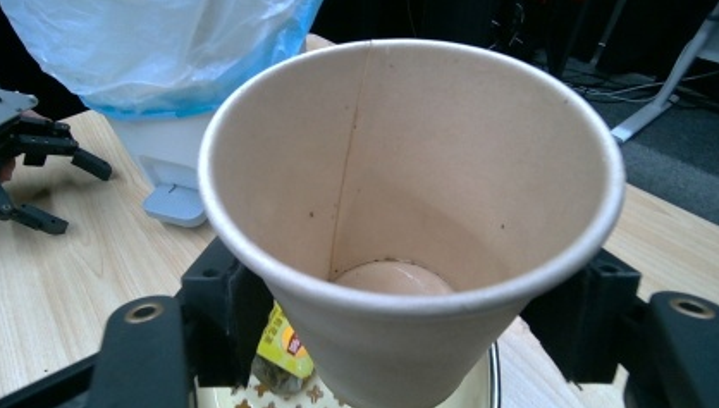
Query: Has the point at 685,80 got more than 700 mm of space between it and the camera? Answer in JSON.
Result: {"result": true}
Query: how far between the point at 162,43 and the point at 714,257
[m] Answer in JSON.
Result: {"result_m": 0.487}
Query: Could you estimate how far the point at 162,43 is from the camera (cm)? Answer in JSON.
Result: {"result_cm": 23.7}
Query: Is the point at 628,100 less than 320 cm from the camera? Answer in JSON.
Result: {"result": true}
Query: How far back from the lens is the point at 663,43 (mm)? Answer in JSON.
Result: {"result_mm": 1687}
